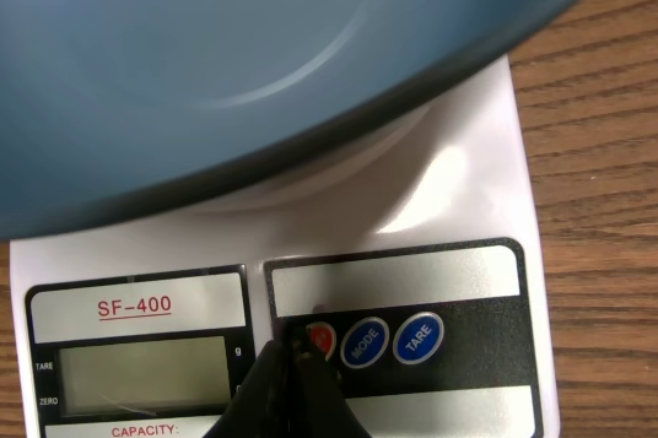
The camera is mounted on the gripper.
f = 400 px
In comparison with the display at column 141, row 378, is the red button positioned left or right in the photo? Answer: Right.
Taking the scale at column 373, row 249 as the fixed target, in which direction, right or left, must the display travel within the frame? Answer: Right.
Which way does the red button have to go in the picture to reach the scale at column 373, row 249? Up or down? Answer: Up.
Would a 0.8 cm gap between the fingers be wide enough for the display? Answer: No.
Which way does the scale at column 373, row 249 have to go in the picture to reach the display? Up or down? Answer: Down.
